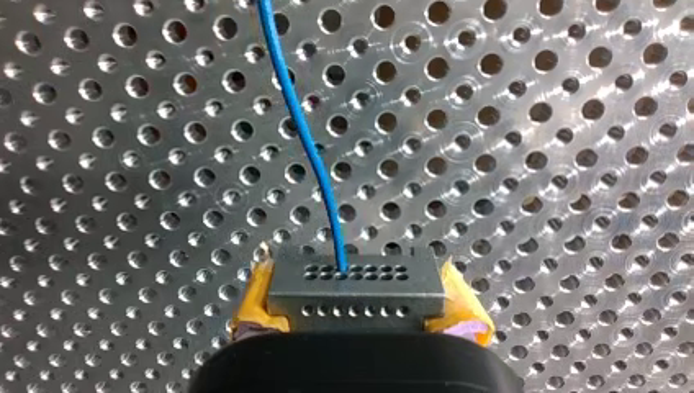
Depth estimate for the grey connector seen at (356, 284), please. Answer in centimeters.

11.7 centimeters

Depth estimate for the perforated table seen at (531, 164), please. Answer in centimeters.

20.9 centimeters

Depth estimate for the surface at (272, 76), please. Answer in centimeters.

19.6 centimeters

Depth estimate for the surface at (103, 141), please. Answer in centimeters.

21.4 centimeters

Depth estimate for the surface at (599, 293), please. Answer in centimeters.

22.9 centimeters

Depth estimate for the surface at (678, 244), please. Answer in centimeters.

21.6 centimeters

